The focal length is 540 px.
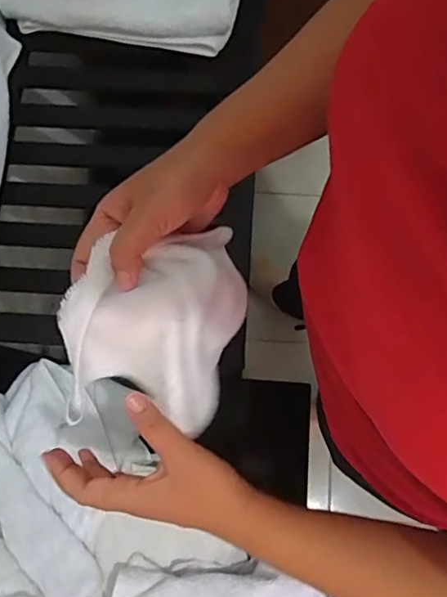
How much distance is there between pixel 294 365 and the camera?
4.329 feet

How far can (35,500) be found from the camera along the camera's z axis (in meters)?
0.61

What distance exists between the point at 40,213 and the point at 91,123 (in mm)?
162

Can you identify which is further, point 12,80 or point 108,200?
point 12,80

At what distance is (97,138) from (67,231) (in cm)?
15.8

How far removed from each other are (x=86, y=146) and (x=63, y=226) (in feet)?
0.44

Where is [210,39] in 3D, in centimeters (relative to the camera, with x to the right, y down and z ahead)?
(-1.9, -37.3, 78.8)

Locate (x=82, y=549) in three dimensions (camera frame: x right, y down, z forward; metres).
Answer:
(-0.159, 0.281, 0.598)

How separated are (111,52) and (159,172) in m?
0.57

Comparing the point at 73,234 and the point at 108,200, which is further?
the point at 73,234

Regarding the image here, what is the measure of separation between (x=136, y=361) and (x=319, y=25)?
0.904 feet

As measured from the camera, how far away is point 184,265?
0.37 m

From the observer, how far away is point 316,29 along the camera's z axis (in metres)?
0.39

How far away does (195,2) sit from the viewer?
2.553 ft

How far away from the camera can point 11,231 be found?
0.75 meters

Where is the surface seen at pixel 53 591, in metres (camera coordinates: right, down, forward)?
(-0.185, 0.319, 0.580)

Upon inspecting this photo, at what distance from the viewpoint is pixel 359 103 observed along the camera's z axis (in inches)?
10.85

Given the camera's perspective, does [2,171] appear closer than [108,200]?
No

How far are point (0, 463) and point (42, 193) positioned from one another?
14.55 inches

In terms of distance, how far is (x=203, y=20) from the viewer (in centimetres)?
77.6

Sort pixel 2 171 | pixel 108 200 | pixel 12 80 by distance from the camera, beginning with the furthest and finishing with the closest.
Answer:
pixel 12 80 > pixel 2 171 > pixel 108 200

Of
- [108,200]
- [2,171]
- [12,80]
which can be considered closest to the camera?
[108,200]

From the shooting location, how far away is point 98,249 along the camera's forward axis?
1.171 ft
